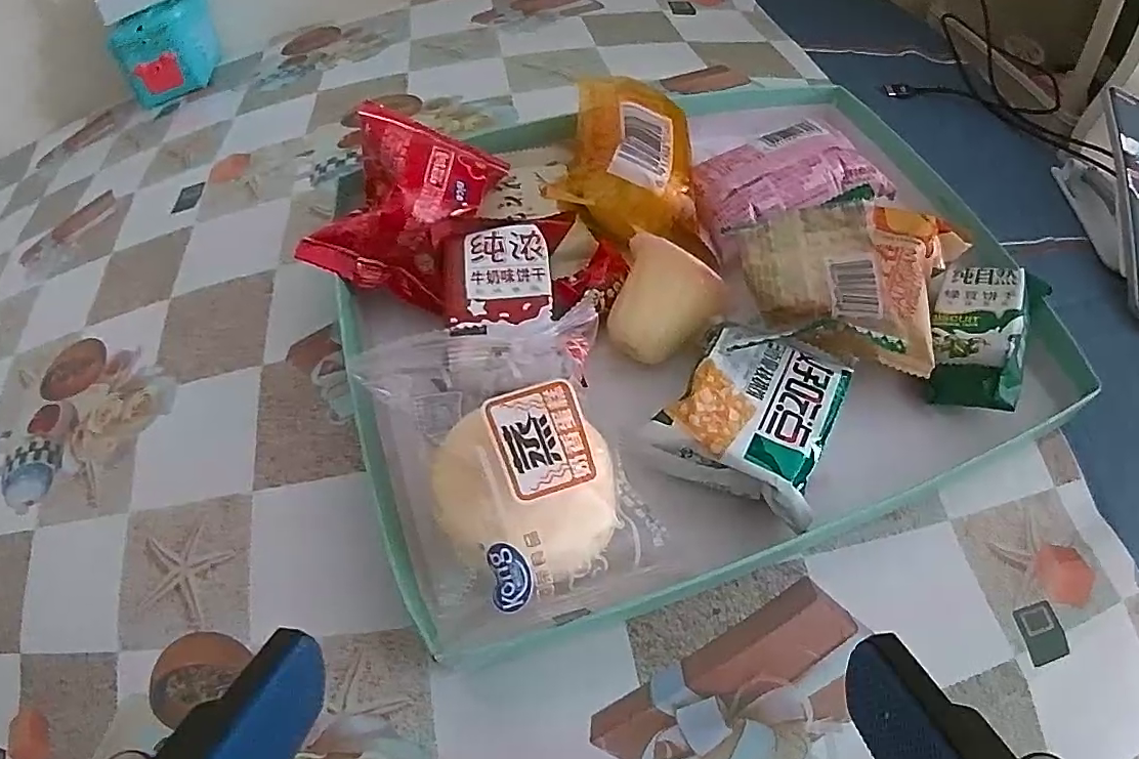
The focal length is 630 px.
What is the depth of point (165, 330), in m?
0.26
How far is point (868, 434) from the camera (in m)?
0.23
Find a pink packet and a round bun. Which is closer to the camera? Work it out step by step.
Pink packet: pixel (804, 164), depth ≈ 23.2 cm
Round bun: pixel (474, 502), depth ≈ 16.4 cm
Comparison: 16.4 < 23.2
Closer to the camera: round bun
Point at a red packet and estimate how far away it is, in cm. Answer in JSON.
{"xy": [423, 178], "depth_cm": 22.7}
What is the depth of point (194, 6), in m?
0.34
